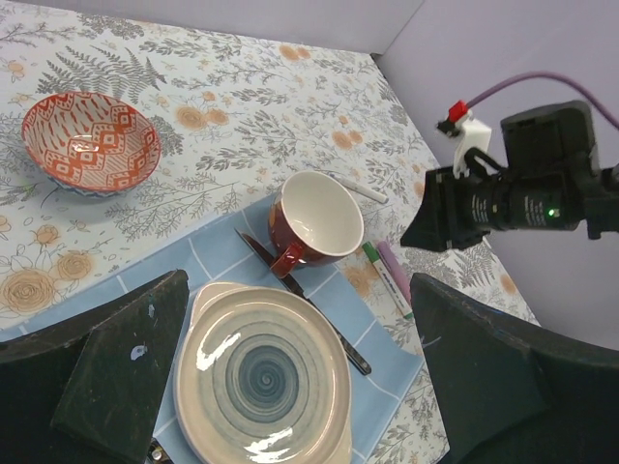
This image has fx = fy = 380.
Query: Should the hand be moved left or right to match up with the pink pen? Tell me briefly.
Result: The pink pen? right.
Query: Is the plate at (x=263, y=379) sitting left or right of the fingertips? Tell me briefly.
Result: Left for the plate at (x=263, y=379).
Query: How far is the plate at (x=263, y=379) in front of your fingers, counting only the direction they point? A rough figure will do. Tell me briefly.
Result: The plate at (x=263, y=379) is 49 mm ahead.
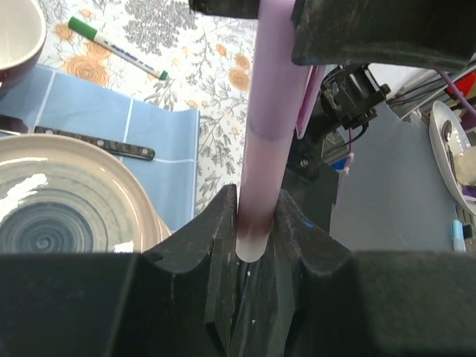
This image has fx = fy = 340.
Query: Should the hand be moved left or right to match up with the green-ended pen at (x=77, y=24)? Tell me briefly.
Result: The green-ended pen at (x=77, y=24)? left.
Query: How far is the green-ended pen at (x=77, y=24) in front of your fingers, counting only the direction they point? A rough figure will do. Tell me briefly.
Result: The green-ended pen at (x=77, y=24) is 275 mm ahead.
